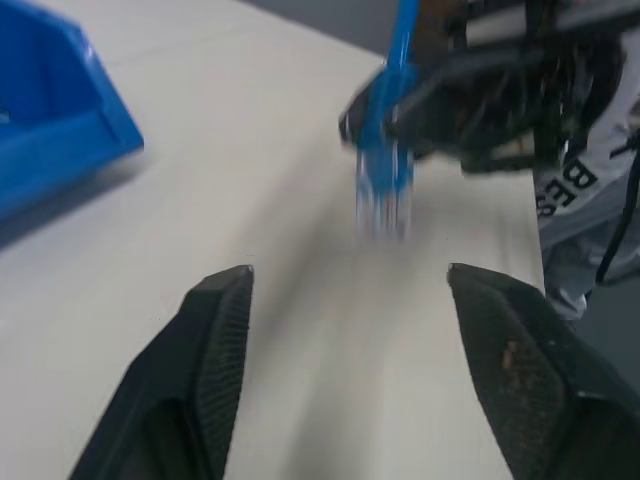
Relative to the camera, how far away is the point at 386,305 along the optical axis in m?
0.213

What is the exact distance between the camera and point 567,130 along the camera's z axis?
14.2cm

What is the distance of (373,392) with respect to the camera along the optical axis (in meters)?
0.175

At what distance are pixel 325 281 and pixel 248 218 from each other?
0.195ft

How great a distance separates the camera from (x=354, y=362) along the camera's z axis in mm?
183

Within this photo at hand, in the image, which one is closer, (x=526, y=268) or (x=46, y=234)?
(x=46, y=234)

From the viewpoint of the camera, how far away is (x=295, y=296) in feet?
0.656

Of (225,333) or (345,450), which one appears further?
(345,450)

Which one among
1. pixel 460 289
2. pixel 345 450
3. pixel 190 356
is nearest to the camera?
pixel 190 356

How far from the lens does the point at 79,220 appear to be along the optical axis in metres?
0.195

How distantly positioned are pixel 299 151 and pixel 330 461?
0.212m

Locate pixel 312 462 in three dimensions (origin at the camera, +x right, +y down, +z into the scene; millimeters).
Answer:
(-3, 84, 148)

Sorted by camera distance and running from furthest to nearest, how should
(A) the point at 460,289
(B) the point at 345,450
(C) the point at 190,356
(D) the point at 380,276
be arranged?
(D) the point at 380,276 > (B) the point at 345,450 > (A) the point at 460,289 > (C) the point at 190,356

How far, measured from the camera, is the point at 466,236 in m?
0.281

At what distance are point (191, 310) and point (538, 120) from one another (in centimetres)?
13.1

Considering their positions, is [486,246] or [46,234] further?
[486,246]

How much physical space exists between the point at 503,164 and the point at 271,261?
0.121 metres

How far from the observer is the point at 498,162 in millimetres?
150

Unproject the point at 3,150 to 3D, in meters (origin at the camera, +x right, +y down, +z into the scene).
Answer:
(-0.131, -0.038, 0.162)

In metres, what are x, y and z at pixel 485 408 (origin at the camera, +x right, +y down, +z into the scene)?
(0.034, 0.034, 0.080)

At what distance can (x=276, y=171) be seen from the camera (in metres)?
0.271

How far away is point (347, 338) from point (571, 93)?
135mm

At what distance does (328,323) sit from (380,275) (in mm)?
50
